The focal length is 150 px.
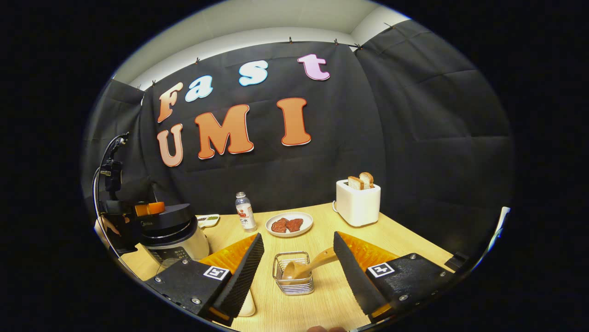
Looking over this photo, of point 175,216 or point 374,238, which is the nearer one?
point 175,216

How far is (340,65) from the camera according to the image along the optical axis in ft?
2.348

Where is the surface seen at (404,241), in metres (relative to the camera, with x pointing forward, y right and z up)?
(0.307, 0.337, -0.255)

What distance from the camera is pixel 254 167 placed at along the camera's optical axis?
765mm

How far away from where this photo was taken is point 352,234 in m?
0.435

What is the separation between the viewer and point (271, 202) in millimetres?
798

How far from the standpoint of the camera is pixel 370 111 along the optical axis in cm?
76.8

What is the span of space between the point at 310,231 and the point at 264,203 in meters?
0.375

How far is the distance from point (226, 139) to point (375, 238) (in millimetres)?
847

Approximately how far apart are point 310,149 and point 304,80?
0.475 metres

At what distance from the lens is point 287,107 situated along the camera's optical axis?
0.733 meters

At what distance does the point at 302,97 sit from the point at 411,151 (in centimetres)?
68.5

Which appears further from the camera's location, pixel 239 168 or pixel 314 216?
pixel 239 168

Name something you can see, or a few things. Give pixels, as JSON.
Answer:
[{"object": "spoon", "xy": [306, 266]}]

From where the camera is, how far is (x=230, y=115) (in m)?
0.706

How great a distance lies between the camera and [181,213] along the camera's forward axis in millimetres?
280

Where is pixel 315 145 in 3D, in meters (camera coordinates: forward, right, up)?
(0.775, 0.110, 0.144)

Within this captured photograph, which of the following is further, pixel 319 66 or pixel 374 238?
pixel 319 66
